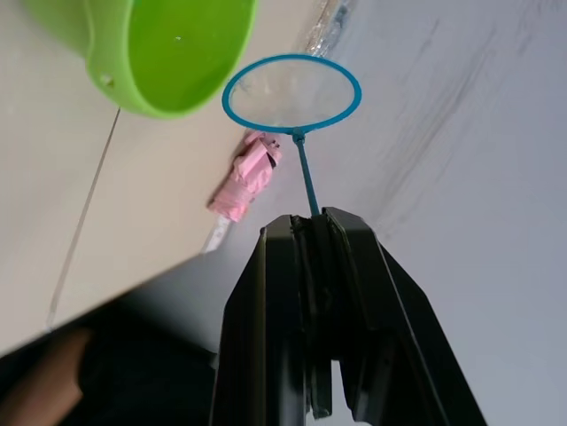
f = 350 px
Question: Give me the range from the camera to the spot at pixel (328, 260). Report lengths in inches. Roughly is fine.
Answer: approx. 3 in

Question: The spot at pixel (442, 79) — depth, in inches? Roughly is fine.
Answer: approx. 25 in

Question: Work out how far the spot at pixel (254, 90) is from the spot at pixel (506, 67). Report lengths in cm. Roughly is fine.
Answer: approx. 59 cm

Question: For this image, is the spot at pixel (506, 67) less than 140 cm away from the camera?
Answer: yes

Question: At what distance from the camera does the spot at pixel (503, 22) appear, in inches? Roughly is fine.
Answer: approx. 23 in

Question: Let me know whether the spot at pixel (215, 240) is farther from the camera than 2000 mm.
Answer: no

